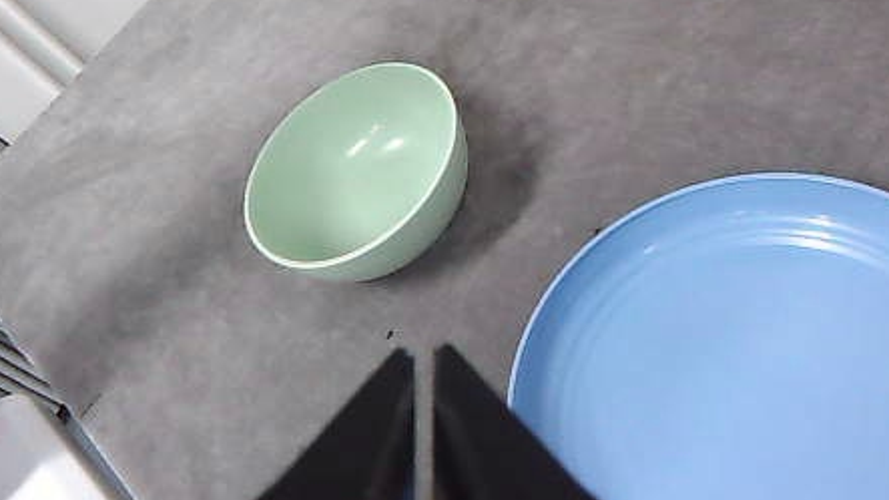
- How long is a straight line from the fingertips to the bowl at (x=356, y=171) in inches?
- 17.2 in.
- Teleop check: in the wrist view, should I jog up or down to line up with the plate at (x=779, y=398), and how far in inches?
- Down by 5.7 in.
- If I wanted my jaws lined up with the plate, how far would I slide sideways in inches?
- Right by 5.5 in.
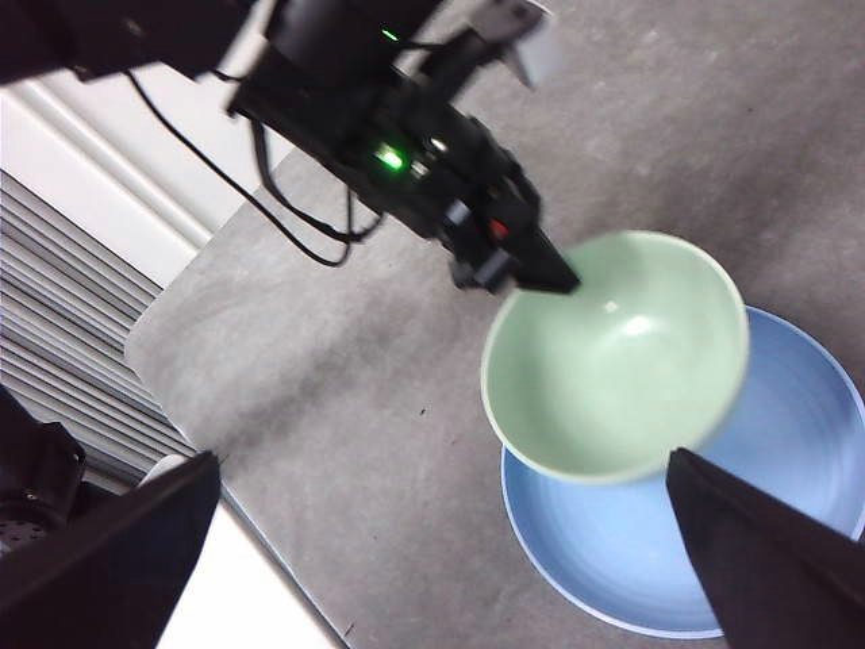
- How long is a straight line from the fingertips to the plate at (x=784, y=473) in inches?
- 10.8 in.
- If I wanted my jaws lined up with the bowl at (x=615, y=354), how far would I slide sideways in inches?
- Right by 3.9 in.
